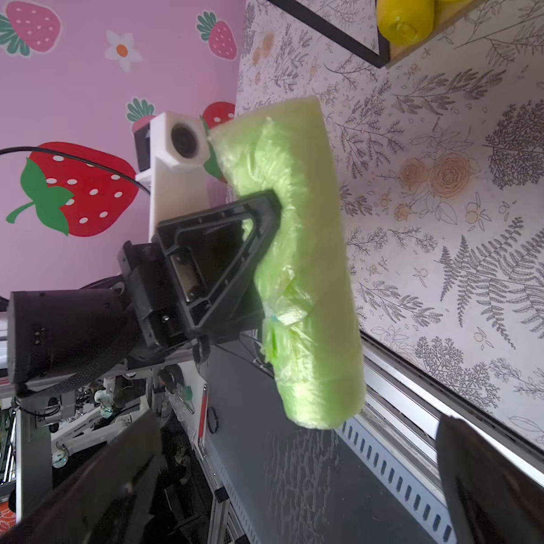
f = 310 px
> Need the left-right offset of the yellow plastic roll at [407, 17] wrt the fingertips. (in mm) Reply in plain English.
The sideways correction needed to align the end effector with the yellow plastic roll at [407, 17] is 99 millimetres right.
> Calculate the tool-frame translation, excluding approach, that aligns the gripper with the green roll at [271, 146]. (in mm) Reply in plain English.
Aligning the claw with the green roll at [271, 146] in the gripper frame takes 12 millimetres left and 71 millimetres up.
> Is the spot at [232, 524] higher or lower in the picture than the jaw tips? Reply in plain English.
The spot at [232, 524] is lower in the picture.
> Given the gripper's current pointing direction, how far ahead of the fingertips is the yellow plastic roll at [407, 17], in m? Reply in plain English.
In the gripper's forward direction, the gap from the tips to the yellow plastic roll at [407, 17] measures 0.276 metres.
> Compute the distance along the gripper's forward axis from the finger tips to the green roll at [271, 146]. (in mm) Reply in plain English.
Along the tool axis, the green roll at [271, 146] sits beyond the tool tip by 87 millimetres.
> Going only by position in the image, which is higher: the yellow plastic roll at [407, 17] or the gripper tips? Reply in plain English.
The yellow plastic roll at [407, 17] is higher in the image.
